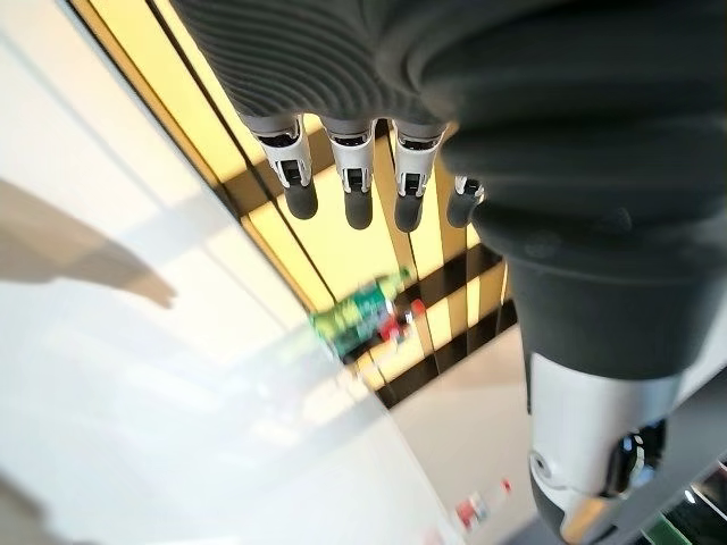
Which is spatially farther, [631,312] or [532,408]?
[532,408]

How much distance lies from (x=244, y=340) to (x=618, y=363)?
51.6 cm

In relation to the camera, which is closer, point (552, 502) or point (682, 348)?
point (682, 348)

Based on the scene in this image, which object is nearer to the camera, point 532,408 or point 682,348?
point 682,348

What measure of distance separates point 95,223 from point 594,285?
42.3 cm

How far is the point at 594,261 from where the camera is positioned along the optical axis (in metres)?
0.06

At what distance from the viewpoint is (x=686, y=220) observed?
0.06m

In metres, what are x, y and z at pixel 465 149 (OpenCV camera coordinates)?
(0.017, -0.026, 0.065)

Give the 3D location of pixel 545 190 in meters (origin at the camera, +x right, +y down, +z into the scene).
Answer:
(0.029, -0.017, 0.060)

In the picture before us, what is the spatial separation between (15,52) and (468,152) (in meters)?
0.41

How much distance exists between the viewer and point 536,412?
0.325 feet

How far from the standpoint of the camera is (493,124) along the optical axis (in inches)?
2.35

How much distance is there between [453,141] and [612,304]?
0.04 meters

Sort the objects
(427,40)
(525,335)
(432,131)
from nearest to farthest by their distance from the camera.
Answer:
(427,40) → (525,335) → (432,131)

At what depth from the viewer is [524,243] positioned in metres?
0.07

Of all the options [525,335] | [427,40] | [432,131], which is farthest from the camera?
[432,131]

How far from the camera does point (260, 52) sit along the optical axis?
7.1 cm

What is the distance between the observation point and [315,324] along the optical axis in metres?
0.65

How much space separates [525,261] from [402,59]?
0.04 metres

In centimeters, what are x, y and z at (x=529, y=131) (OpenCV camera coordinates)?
(2.5, -2.5, 5.6)

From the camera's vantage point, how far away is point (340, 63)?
0.227ft

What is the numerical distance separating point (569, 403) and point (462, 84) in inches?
3.00

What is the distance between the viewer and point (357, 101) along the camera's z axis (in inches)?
3.16
